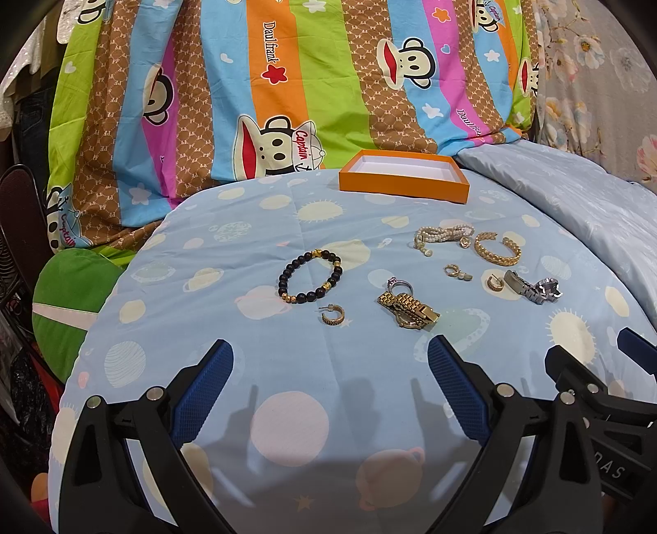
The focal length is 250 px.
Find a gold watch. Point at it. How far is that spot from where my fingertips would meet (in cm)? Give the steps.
Where the fingertips would meet: at (327, 332), depth ≈ 13.1 cm
Gold watch: at (409, 311), depth ≈ 17.9 cm
Forward = object depth - fingertip depth = 17.9 - 13.1 = 4.8 cm
Right of the fingertips ≈ 6.0 cm
Down from the fingertips ≈ -0.2 cm
Distance = √(forward² + right² + down²) = √(4.8² + 6.0² + (-0.2)²) = 7.7 cm
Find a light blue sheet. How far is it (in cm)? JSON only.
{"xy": [288, 411], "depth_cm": 13.4}
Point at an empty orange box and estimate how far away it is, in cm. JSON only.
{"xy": [405, 181], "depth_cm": 35.5}
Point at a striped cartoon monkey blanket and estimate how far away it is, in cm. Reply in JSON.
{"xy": [288, 82], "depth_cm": 50.6}
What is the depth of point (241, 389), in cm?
14.5
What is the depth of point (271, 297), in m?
0.214
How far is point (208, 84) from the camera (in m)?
0.465
